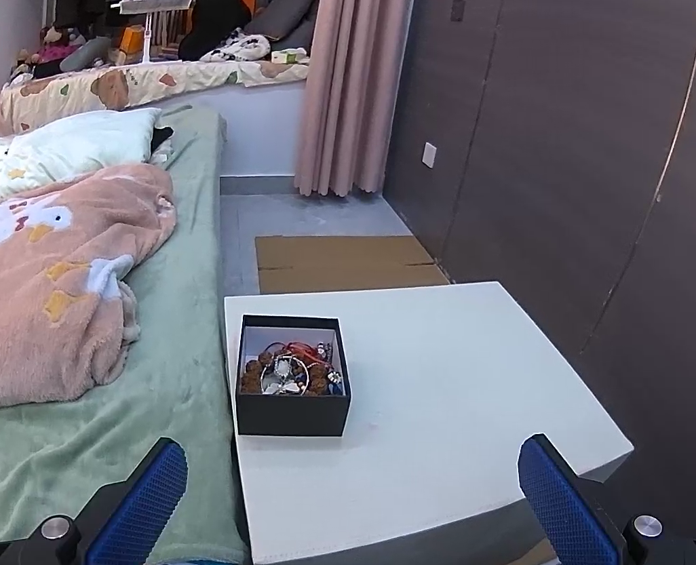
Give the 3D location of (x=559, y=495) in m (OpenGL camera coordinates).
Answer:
(0.051, -0.050, -0.081)

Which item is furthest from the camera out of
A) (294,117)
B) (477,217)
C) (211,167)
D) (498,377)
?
(294,117)

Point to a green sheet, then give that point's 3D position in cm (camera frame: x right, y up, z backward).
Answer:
[10,452], at (-35.3, -16.4, -30.0)

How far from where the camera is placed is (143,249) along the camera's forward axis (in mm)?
620

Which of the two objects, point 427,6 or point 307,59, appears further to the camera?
point 307,59

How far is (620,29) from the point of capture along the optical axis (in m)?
0.683

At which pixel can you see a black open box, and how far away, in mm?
(291, 411), 367 mm

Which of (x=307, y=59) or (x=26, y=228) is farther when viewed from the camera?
(x=307, y=59)

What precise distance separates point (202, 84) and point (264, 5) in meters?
1.092

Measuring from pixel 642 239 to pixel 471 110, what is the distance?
815 mm

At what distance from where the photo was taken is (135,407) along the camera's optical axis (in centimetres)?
38.4

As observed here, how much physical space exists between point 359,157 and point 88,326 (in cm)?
172.7

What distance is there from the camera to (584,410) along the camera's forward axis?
17.70 inches

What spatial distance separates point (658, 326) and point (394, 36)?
1.573 m

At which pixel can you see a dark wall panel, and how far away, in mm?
(654,159), 669 mm

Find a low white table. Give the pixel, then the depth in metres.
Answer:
(452, 403), 0.450 metres

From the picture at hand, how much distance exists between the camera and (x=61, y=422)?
34.8cm

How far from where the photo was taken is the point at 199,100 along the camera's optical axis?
1692 mm

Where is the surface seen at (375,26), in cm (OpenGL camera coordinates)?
(11.7, 113.1, -158.7)

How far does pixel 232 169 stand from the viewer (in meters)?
1.937

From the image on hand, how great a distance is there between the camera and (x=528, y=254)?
1.105 metres
